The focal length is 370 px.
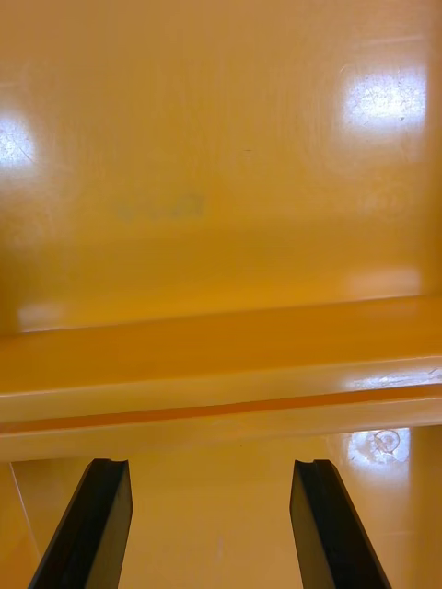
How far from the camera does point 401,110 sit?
18.6cm

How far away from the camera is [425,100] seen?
184mm

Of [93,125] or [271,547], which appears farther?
[271,547]

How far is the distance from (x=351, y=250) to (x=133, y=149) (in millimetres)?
132

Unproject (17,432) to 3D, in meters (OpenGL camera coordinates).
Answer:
(-0.090, -0.063, -0.165)

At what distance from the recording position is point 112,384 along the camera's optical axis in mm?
160

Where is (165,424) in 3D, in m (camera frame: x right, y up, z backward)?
(-0.021, -0.059, -0.163)

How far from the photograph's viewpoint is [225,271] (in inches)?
8.28

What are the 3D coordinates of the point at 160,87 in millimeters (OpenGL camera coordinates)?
(-27, 105, -183)

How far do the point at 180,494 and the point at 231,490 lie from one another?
0.04 metres

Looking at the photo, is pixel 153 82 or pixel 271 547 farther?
pixel 271 547

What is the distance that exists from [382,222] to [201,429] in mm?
147

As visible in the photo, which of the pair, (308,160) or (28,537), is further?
(28,537)

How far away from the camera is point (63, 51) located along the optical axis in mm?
179

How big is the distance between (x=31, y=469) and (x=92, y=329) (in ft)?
0.38

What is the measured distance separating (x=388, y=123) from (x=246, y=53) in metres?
0.08

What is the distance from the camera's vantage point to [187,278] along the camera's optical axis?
21.2 cm

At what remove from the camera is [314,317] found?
0.669 feet

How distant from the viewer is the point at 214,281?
21.2cm

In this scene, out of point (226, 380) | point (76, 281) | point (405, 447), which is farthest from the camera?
point (405, 447)

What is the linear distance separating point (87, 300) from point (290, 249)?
122 mm

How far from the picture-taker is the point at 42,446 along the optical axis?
0.17 m

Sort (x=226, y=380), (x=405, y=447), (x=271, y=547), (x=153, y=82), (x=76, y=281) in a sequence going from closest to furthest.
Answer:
(x=226, y=380)
(x=153, y=82)
(x=76, y=281)
(x=405, y=447)
(x=271, y=547)
